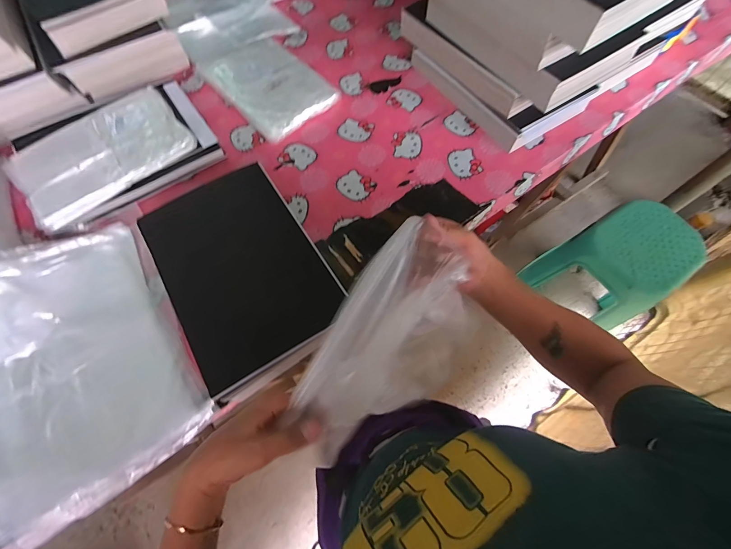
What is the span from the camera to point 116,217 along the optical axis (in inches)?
27.16

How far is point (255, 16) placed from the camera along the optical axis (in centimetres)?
100.9

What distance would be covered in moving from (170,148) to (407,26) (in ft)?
2.140

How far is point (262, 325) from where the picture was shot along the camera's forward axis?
23.10 inches

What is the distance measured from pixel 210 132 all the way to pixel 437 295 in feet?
2.353

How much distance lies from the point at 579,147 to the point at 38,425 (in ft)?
4.037

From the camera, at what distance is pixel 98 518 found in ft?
3.997

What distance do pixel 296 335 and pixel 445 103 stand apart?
2.242ft

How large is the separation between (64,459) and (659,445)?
2.431 ft

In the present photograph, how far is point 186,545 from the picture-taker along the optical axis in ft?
0.951

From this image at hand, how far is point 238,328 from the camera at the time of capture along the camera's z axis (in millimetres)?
570

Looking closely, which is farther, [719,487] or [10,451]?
[10,451]

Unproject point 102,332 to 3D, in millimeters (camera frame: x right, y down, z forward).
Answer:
(-477, 106, 593)

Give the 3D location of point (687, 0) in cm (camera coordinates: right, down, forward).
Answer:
(69.9, -59.4, 71.0)

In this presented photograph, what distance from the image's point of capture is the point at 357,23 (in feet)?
3.290

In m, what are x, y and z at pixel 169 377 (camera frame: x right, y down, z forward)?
(-0.333, 0.174, 0.556)

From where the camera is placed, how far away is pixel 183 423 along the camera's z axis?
53.8 centimetres

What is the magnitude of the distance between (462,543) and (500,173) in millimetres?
714

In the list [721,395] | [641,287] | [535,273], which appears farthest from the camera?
[535,273]

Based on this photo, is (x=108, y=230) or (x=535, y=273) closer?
(x=108, y=230)

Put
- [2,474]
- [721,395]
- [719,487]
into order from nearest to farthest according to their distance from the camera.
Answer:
[719,487]
[2,474]
[721,395]

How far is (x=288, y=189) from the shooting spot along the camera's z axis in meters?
0.731

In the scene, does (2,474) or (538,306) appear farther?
(2,474)
